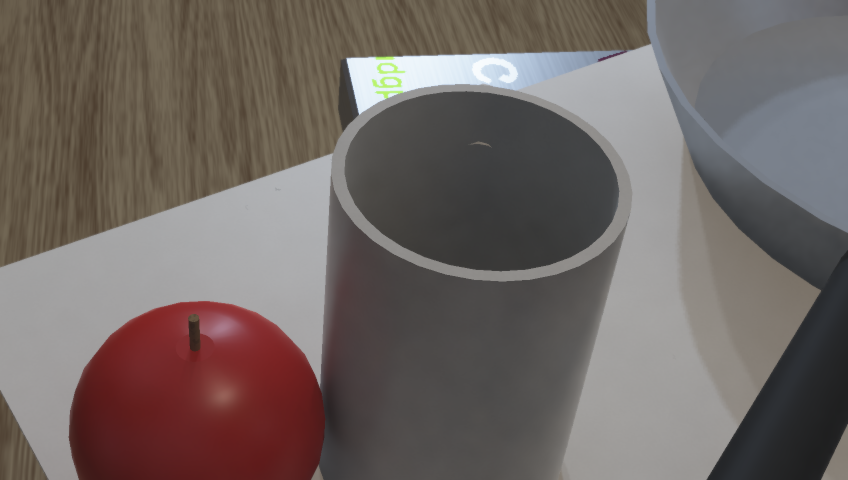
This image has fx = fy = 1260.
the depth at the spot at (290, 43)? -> Approx. 1.809 m.
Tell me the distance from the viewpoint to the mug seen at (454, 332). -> Approx. 0.272 m.
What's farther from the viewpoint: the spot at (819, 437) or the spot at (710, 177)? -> The spot at (710, 177).
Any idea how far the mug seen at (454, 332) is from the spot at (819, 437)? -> Approx. 0.091 m.
